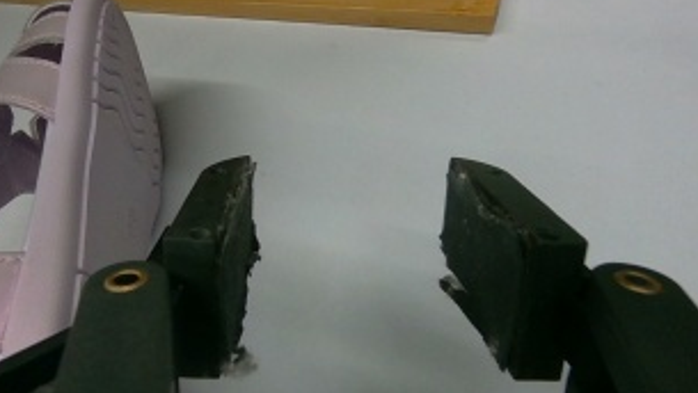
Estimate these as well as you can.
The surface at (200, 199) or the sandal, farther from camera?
The sandal
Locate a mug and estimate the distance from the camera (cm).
This image doesn't seem to have a mug in it.
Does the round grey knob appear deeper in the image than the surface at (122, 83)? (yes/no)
I don't see the round grey knob anywhere in the frame.
